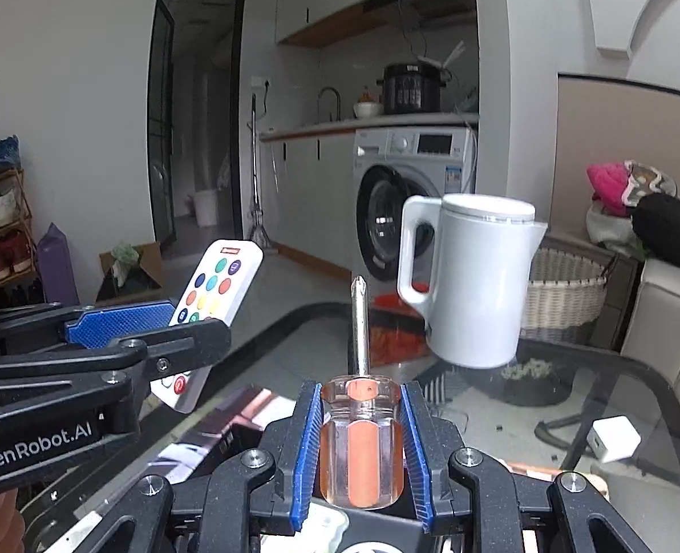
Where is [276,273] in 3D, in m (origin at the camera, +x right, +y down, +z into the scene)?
(-0.399, -0.020, 2.179)

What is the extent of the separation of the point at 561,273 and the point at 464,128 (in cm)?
61.7

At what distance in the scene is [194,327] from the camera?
0.13 metres

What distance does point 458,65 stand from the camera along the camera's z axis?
1.55 m

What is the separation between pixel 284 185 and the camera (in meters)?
2.34

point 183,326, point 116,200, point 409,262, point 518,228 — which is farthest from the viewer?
point 116,200

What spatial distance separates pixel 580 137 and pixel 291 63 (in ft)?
7.10

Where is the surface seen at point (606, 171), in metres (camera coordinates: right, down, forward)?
(0.957, -0.411, 0.966)

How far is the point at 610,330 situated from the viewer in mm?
952

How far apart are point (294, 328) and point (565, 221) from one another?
1.39 m

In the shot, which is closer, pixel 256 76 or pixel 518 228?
pixel 518 228

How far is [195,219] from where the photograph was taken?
376.1 cm

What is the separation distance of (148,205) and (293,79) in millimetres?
1606

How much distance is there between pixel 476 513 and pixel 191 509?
6.2 cm

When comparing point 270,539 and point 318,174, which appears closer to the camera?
point 270,539

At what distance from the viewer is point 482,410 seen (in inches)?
14.53

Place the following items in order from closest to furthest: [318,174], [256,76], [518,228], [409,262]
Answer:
1. [518,228]
2. [409,262]
3. [318,174]
4. [256,76]

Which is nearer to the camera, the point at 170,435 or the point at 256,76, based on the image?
the point at 170,435

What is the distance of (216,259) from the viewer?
0.17 m

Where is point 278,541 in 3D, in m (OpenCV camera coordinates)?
(-0.048, 0.188, 0.195)

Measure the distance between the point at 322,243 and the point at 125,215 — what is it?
1.16 meters

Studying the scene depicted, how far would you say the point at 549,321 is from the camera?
2.752ft

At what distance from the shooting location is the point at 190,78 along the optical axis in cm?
308.8
